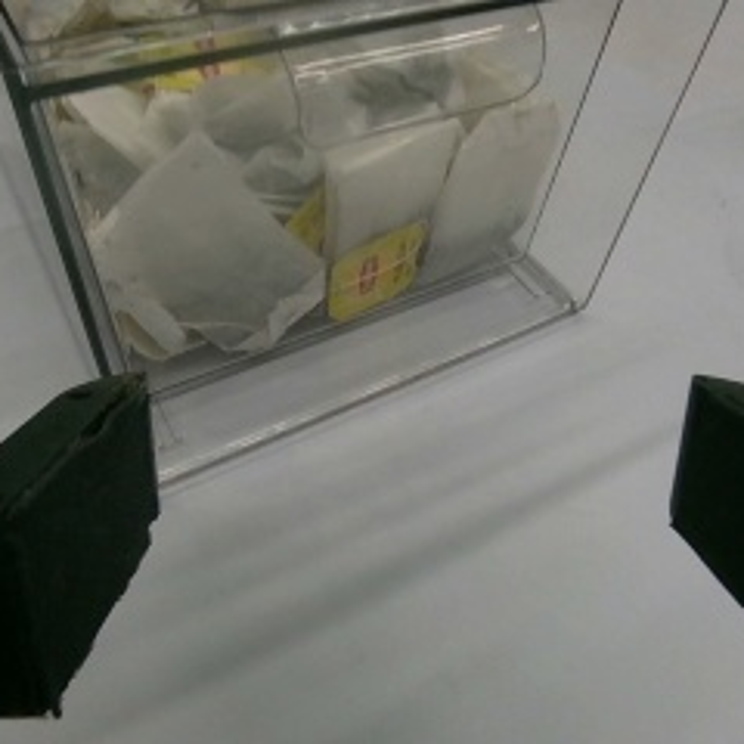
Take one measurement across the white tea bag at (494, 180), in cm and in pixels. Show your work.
True size: about 5.8 cm
Endpoints: (454, 270), (530, 100)
Size in pixels = sqrt((530 - 454)^2 + (270 - 100)^2) = 186 px
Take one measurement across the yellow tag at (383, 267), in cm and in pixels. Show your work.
True size: about 3.1 cm
Endpoints: (330, 294), (419, 250)
Size in pixels = sqrt((419 - 330)^2 + (294 - 250)^2) = 99 px
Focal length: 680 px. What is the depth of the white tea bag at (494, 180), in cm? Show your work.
Distance = focal length * true size / size in pixels = 680 * 5.8 / 186 = 21.2 cm
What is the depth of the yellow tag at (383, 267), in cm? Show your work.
Distance = focal length * true size / size in pixels = 680 * 3.1 / 99 = 21.3 cm
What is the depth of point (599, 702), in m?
0.153
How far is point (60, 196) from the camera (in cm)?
10.5
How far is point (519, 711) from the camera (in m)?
0.150
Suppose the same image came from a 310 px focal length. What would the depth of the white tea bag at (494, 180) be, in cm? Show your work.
Distance = focal length * true size / size in pixels = 310 * 5.8 / 186 = 9.7 cm
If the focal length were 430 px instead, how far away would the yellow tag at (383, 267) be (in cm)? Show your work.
Distance = focal length * true size / size in pixels = 430 * 3.1 / 99 = 13.5 cm
